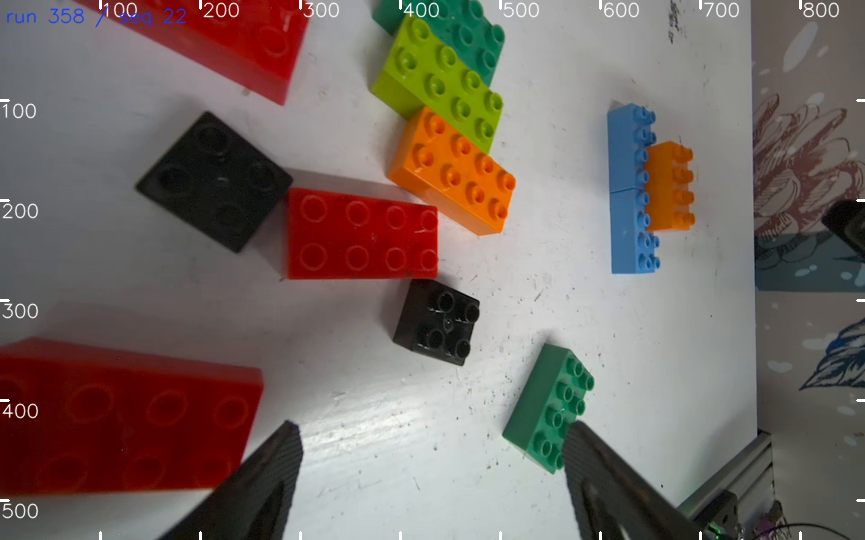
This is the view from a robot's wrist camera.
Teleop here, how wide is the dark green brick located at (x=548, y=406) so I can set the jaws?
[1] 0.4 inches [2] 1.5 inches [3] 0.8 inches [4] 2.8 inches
2
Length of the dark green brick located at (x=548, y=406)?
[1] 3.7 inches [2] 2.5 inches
2
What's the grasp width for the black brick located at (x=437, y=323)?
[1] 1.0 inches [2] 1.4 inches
2
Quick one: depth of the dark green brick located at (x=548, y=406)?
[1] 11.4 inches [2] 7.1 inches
2
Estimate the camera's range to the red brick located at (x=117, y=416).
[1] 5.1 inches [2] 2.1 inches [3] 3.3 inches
3
